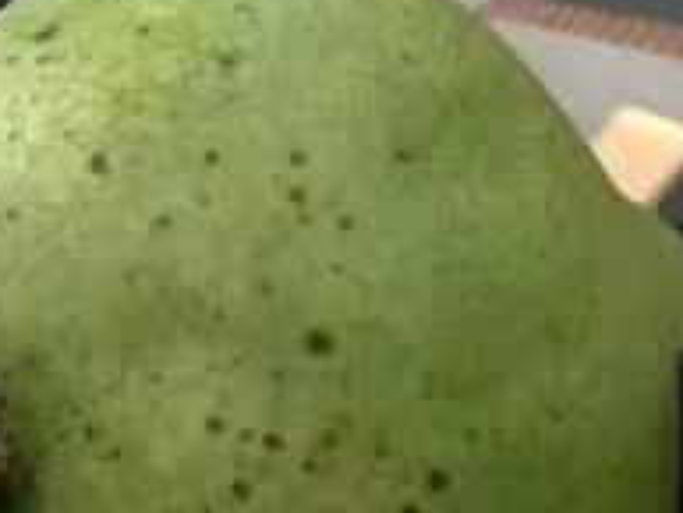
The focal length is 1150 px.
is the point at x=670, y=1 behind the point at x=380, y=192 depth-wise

yes

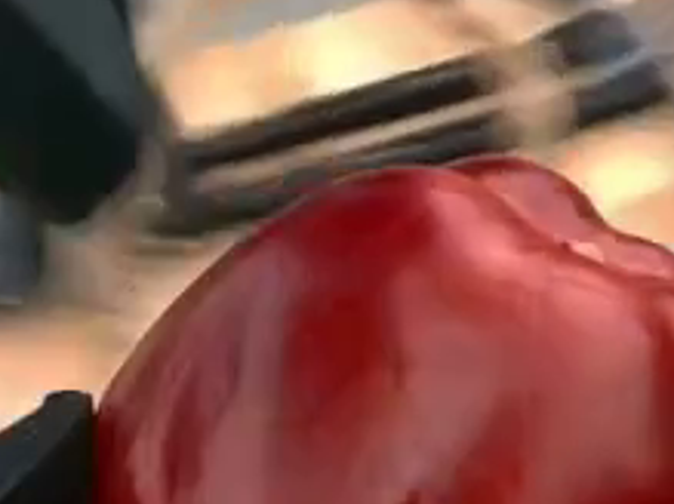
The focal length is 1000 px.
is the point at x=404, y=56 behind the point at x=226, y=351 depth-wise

yes

